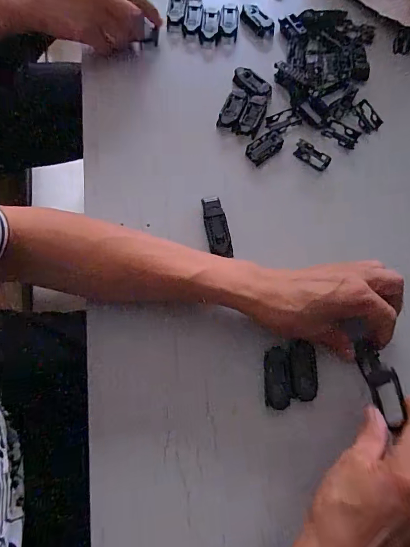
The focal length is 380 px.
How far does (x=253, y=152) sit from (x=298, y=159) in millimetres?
50

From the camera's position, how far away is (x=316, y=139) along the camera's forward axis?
40.8 cm

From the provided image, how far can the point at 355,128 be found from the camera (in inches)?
16.02

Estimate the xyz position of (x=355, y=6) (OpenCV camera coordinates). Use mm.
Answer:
(194, -345, 448)

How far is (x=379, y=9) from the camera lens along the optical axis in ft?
1.43

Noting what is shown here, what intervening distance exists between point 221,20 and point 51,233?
0.34 m

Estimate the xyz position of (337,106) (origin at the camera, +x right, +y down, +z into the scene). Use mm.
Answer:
(154, -194, 413)

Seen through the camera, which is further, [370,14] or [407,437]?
[370,14]

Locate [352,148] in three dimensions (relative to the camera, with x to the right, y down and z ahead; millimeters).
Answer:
(167, -141, 406)

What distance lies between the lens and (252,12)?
1.465ft

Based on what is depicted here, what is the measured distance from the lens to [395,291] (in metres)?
0.32

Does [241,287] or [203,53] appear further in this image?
[203,53]

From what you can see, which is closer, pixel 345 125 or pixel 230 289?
pixel 230 289

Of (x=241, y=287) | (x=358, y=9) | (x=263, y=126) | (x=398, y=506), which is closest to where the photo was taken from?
(x=398, y=506)

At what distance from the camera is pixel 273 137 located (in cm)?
40.2

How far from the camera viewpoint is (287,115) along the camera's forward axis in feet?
1.35

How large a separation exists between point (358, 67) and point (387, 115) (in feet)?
0.23

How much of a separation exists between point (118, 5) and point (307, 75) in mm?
227

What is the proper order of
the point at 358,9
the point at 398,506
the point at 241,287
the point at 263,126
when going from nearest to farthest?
the point at 398,506 < the point at 241,287 < the point at 263,126 < the point at 358,9

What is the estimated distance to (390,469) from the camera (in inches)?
9.56

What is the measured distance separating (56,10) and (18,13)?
40 mm

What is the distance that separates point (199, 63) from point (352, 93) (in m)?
0.19

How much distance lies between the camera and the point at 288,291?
0.31 m
